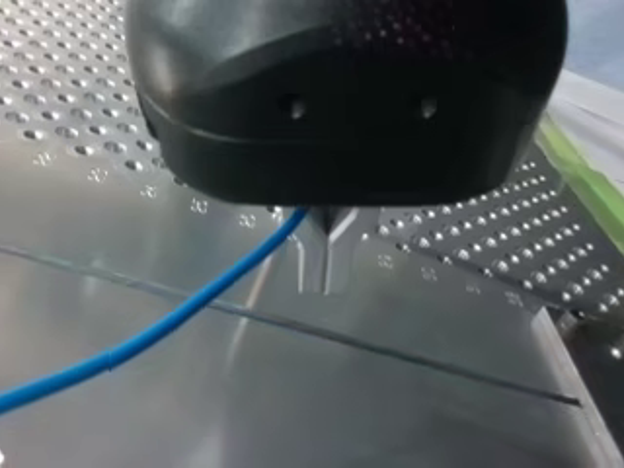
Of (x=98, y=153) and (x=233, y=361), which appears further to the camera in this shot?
(x=98, y=153)

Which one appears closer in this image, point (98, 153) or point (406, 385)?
point (406, 385)

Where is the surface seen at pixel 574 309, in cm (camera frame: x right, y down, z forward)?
(11.7, 3.4, 27.2)

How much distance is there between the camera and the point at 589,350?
0.782ft

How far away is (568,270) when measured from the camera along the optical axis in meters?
0.303

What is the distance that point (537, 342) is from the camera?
9.41 inches

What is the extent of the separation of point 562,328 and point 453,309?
0.151 ft

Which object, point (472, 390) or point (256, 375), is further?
point (472, 390)

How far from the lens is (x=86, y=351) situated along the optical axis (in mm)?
154

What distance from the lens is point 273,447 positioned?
151 mm

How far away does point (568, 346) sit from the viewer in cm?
23.5

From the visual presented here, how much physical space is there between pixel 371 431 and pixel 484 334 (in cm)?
8.1

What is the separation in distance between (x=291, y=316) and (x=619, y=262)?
222 millimetres

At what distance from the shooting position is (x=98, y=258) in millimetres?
186

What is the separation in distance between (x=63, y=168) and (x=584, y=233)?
11.17 inches

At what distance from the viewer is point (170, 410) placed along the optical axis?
149 millimetres

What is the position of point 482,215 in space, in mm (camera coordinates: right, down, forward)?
(90, -10, 320)

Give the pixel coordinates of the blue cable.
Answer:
(153,338)
